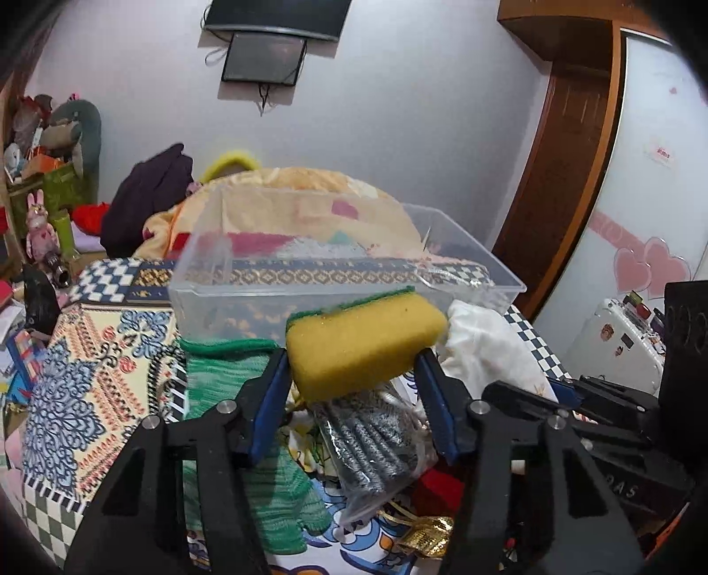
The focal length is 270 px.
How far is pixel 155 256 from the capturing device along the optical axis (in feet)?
1.473

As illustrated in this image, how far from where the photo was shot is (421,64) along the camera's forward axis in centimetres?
122.3

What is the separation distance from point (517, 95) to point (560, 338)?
1.857m

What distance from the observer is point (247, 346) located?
120 millimetres

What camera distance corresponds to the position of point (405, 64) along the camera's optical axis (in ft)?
3.970

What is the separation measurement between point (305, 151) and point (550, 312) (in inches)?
63.99

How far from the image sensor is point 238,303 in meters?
0.126

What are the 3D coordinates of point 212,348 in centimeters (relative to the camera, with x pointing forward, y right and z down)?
(11.6, -6.9, 3.0)

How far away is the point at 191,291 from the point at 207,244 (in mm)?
77

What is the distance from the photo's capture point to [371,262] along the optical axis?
1.050ft

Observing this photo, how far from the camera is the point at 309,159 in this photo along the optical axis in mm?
1438

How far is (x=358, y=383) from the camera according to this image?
4.20 inches

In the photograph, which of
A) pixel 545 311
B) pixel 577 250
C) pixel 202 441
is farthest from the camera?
pixel 545 311

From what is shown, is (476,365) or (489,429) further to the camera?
(476,365)

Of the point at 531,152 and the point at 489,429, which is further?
the point at 531,152

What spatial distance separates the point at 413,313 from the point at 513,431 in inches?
2.48

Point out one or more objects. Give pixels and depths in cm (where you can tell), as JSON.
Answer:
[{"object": "clear plastic box", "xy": [248, 292]}, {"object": "sponge", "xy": [364, 343], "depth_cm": 10.2}, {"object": "patterned bedspread", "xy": [79, 389]}]

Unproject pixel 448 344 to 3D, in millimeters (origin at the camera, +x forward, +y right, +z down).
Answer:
(126, 46, 29)
